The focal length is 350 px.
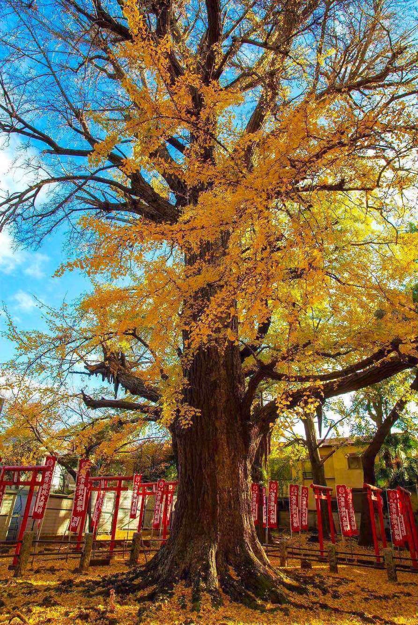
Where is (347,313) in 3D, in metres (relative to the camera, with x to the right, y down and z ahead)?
(2.40, 0.02, 6.13)

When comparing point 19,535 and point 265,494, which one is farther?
point 265,494

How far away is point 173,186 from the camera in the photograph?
720cm

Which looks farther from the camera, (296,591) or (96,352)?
(96,352)

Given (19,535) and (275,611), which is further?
(19,535)

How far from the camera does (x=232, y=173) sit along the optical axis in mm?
3754

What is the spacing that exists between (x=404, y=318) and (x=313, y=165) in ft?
9.67

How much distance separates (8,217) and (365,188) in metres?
4.75

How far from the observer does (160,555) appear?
195 inches

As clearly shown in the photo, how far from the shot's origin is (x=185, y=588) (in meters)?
4.24

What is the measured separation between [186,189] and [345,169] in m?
3.41

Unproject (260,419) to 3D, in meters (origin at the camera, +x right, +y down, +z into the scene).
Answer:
(0.84, 1.74, 5.76)

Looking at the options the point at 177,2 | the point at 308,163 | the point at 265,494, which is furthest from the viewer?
the point at 265,494

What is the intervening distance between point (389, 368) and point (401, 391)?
9098 millimetres

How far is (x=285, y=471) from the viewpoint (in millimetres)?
21875

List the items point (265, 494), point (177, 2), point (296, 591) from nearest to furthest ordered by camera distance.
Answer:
1. point (296, 591)
2. point (177, 2)
3. point (265, 494)

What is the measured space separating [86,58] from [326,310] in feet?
23.6

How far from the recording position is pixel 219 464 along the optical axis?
17.2 ft

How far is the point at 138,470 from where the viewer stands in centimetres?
1830

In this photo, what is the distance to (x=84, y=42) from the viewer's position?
17.3ft

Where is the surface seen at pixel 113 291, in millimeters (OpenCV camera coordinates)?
(-1315, -285, 4859)

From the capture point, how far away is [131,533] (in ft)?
54.5

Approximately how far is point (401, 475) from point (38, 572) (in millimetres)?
14505
